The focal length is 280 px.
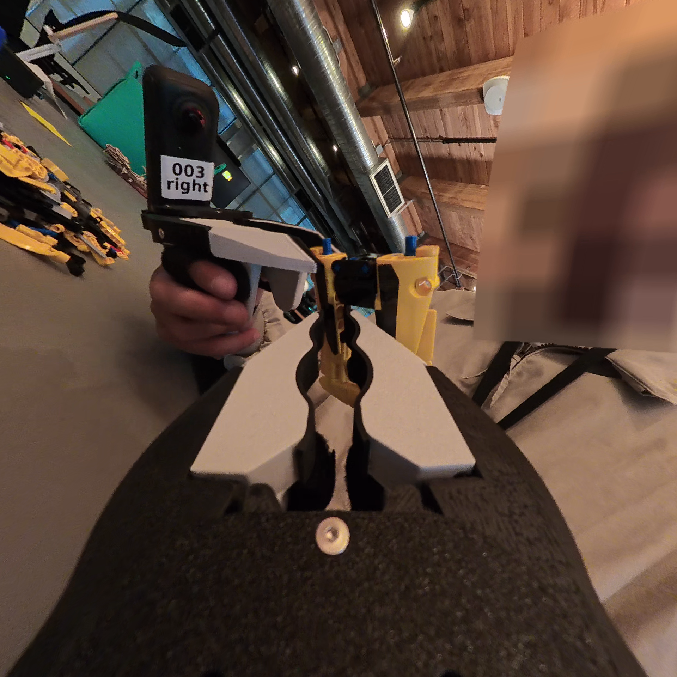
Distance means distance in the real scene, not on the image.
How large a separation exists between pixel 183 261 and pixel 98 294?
17.6 cm

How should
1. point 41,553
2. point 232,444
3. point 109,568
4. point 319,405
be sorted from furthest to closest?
1. point 319,405
2. point 41,553
3. point 232,444
4. point 109,568

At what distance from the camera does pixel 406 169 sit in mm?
4270

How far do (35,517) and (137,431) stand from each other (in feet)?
0.25

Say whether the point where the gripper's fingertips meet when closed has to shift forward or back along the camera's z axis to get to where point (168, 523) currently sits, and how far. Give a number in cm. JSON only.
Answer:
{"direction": "back", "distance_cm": 9.8}

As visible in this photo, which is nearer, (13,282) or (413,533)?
(413,533)

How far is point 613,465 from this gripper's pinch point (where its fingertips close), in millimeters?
252

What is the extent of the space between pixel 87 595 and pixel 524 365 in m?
0.36

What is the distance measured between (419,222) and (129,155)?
15.362 feet

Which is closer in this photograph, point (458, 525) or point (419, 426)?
point (458, 525)

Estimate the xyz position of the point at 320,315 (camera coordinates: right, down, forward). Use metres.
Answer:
(-0.008, -0.011, 0.127)

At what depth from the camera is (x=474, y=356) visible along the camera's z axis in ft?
1.10

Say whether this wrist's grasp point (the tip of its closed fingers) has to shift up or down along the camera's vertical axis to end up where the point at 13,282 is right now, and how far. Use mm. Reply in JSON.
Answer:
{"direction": "up", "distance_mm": 26}

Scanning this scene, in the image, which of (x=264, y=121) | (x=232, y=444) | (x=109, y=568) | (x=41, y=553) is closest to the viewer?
(x=109, y=568)

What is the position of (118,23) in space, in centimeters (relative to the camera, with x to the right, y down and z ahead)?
(-344.6, -493.1, 444.5)

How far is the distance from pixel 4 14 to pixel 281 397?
3.38 m

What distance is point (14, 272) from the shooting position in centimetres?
21.2

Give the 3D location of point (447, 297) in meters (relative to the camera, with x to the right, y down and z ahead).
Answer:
(0.161, -0.061, 0.418)

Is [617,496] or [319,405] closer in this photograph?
[617,496]

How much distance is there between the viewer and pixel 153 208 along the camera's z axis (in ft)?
0.63

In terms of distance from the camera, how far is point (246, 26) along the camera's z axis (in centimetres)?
372.1

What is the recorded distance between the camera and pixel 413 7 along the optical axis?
2579 millimetres

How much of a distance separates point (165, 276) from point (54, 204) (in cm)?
21.2

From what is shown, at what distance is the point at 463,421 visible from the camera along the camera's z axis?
3.00 inches

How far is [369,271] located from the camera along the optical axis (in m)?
0.12

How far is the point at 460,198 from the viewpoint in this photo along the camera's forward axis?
3576 mm

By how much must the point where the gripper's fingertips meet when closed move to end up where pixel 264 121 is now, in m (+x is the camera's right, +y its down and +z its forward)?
(-1.259, -3.697, 4.712)
